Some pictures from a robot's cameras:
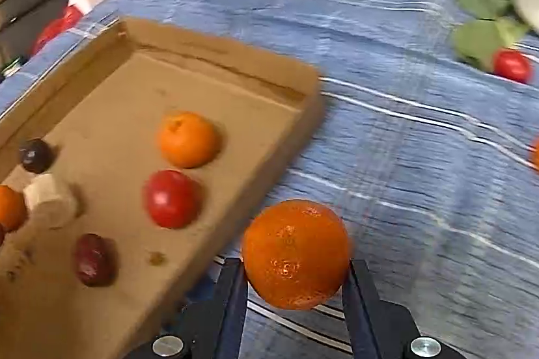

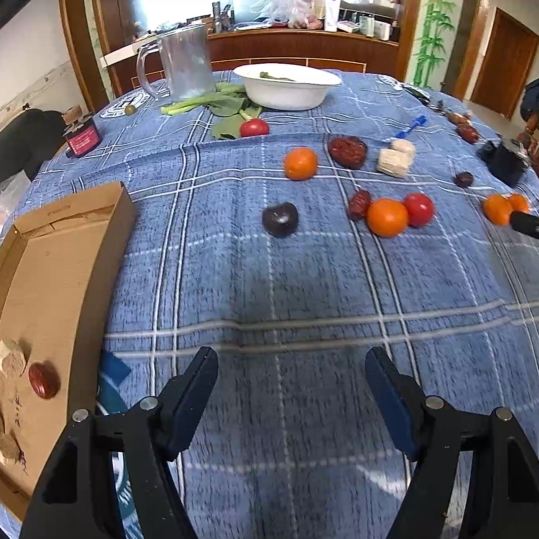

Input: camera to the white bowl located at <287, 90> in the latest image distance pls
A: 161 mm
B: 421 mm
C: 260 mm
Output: C
